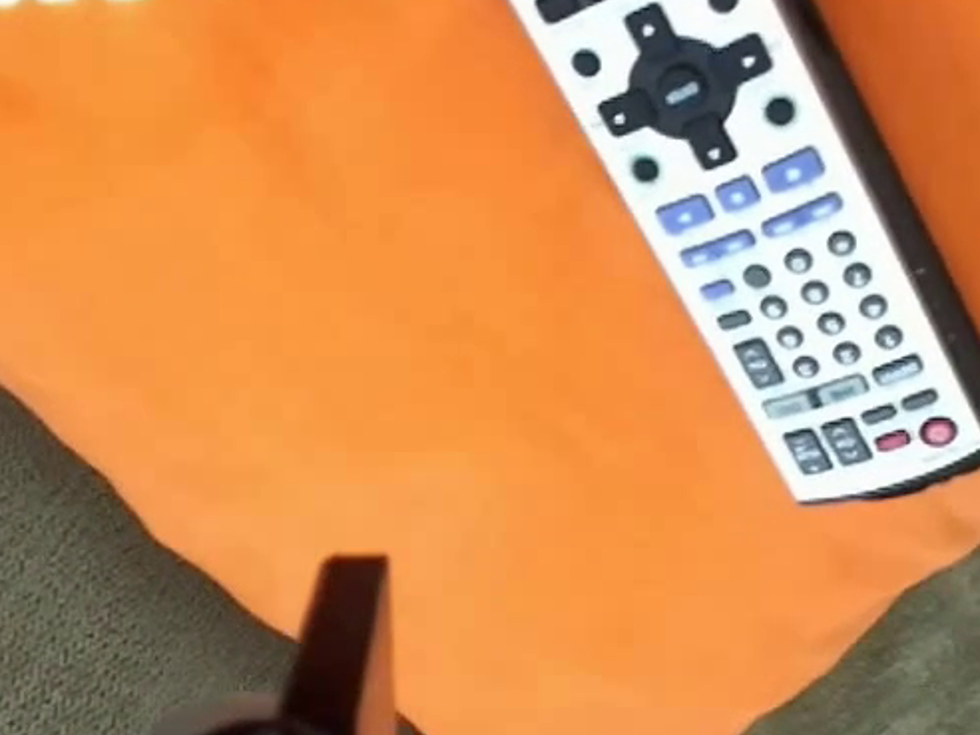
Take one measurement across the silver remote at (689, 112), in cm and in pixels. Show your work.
Actual size ≈ 5.3 cm
Edges: (602, 156), (831, 44)
Apparent size = sqrt((831 - 602)^2 + (156 - 44)^2) = 255 px
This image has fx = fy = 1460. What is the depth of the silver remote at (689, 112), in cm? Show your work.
Distance = focal length * actual size / apparent size = 1460 * 5.3 / 255 = 30.3 cm
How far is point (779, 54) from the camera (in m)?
0.299
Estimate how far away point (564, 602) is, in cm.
42.7
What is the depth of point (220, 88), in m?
0.351
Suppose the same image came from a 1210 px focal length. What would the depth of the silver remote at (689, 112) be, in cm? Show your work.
Distance = focal length * actual size / apparent size = 1210 * 5.3 / 255 = 25.1 cm
